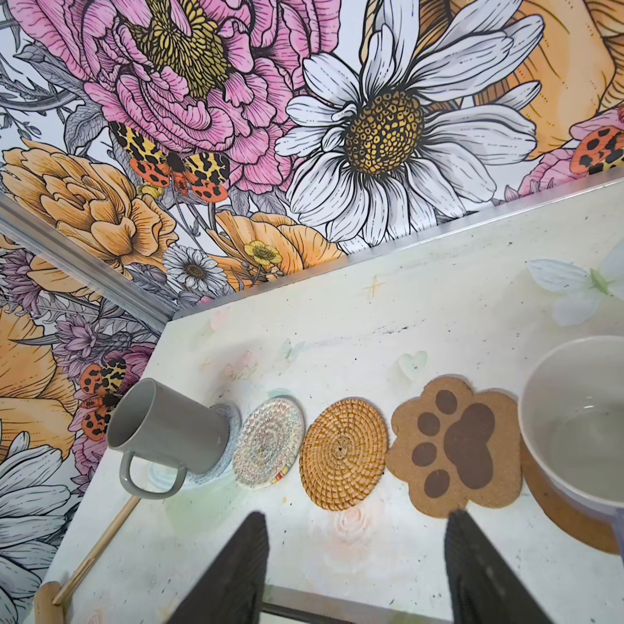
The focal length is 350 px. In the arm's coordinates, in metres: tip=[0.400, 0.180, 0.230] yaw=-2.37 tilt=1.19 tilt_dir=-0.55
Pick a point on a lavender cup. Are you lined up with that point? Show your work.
Lavender cup: at (616, 432)
Spot straight below the gripper: (514, 582)
Error right in the image: about 0.094 m
Error up in the image: about 0.079 m
Image right, in the arm's axes = (cos(yaw), sin(yaw)) = (cos(-2.37), sin(-2.37)) = (-0.717, -0.697)
Image up, in the arm's axes = (-sin(yaw), cos(yaw)) = (0.697, -0.717)
Move = error right * image right + error up * image up = 0.094 * (-0.717, -0.697) + 0.079 * (0.697, -0.717) = (-0.012, -0.122) m
Target = tip + move = (0.400, 0.180) + (-0.012, -0.122) = (0.388, 0.058) m
Length of the move = sqrt((-0.012)^2 + (-0.122)^2) = 0.123 m
Lined up (within 0.02 m)? 0.123 >= 0.02, so no
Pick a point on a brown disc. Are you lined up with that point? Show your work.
Brown disc: at (569, 519)
Spot straight below the gripper: (514, 582)
Error right in the image: about 0.046 m
Error up in the image: about 0.032 m
Image right, in the arm's axes = (cos(yaw), sin(yaw)) = (cos(-2.37), sin(-2.37)) = (-0.717, -0.697)
Image up, in the arm's axes = (-sin(yaw), cos(yaw)) = (0.697, -0.717)
Move = error right * image right + error up * image up = 0.046 * (-0.717, -0.697) + 0.032 * (0.697, -0.717) = (-0.011, -0.055) m
Target = tip + move = (0.400, 0.180) + (-0.011, -0.055) = (0.389, 0.125) m
Length of the move = sqrt((-0.011)^2 + (-0.055)^2) = 0.056 m
Lined up (within 0.02 m)? 0.056 >= 0.02, so no
